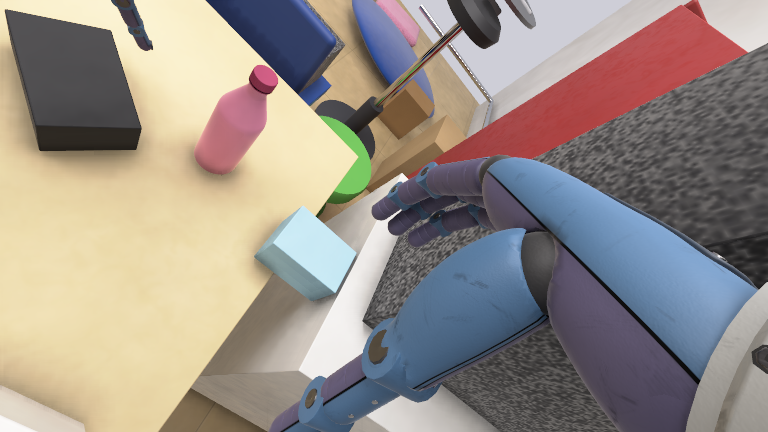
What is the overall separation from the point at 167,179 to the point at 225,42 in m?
0.343

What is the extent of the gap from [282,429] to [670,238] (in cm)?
14.2

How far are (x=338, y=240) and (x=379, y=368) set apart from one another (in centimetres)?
46.8

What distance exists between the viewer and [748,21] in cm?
146.6

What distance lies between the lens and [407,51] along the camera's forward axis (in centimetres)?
264.4

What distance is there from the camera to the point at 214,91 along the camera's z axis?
0.595 metres

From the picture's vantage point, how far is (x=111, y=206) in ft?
1.409

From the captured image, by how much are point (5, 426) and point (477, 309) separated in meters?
0.276

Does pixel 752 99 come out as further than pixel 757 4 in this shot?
No

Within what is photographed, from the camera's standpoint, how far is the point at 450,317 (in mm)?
86

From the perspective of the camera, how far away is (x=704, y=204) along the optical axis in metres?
0.263

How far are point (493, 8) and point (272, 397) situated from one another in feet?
5.279

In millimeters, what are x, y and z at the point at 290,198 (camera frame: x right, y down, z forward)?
(-183, -34, 621)

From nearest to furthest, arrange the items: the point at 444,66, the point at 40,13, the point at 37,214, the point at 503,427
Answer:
the point at 37,214 < the point at 40,13 < the point at 503,427 < the point at 444,66

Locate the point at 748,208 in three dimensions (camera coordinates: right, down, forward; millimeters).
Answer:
(273, -6, 238)

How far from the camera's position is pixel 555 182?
0.095m

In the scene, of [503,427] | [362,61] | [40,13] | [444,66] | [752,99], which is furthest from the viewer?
[444,66]

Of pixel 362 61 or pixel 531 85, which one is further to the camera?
pixel 531 85

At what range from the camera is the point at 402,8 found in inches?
117.92

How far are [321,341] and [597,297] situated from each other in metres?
0.463

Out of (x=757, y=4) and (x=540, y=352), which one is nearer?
(x=540, y=352)

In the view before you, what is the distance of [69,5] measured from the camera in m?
0.484

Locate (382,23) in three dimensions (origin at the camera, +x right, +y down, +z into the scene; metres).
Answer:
(-0.012, -1.492, 2.458)
